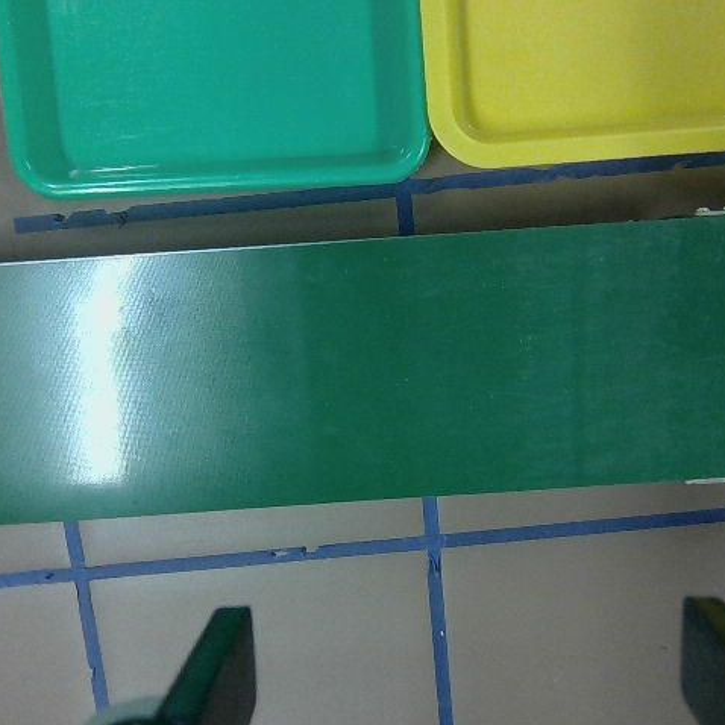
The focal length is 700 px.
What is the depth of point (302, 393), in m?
0.396
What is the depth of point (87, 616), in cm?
49.1
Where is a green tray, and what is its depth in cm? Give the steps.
Position in the image: (132, 97)
Edges: (3, 99), (423, 99)
Size in the image = 423 - 3 = 420 px
Actual size ≈ 24.9 cm
Distance from the camera = focal length × actual size / size in the image = 700 × 24.9 / 420 = 41.5 cm
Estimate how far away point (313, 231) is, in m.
0.451
